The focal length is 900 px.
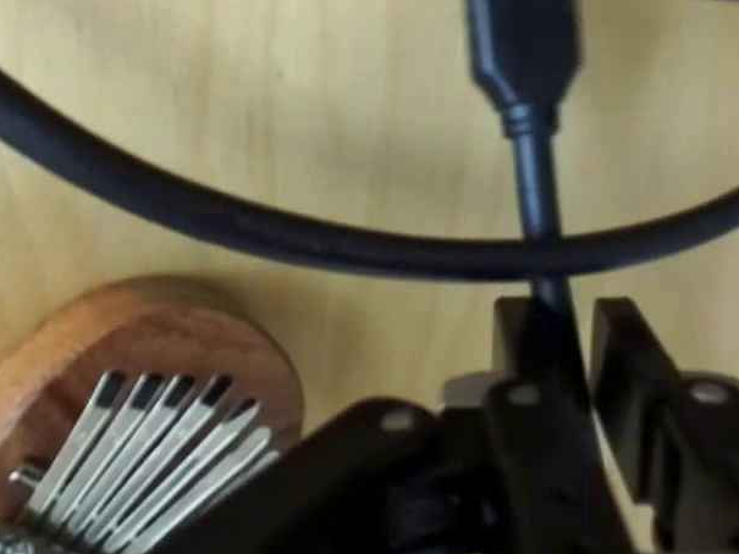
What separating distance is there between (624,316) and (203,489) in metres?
0.08

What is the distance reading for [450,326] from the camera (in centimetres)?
19.8

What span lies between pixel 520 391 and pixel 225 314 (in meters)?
0.05

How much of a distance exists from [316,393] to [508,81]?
0.07 meters

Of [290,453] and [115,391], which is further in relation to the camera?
[115,391]

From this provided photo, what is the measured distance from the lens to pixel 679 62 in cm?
21.5

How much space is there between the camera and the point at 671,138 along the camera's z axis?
0.22 m

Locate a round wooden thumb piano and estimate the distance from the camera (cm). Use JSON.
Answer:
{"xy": [111, 476], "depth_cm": 14.5}

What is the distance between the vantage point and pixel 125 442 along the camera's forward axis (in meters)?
0.14

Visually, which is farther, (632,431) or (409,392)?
(409,392)

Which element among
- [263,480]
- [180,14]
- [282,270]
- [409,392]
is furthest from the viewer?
[409,392]

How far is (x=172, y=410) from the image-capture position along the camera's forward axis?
0.14 m

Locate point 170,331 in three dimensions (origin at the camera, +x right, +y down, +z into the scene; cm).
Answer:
(-3.2, 0.9, 14.8)

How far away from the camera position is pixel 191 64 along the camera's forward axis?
154 millimetres

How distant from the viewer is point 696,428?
0.12 m

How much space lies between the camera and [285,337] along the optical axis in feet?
0.58

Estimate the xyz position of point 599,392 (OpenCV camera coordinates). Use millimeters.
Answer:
(42, 21, 164)

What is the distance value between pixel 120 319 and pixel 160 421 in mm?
17
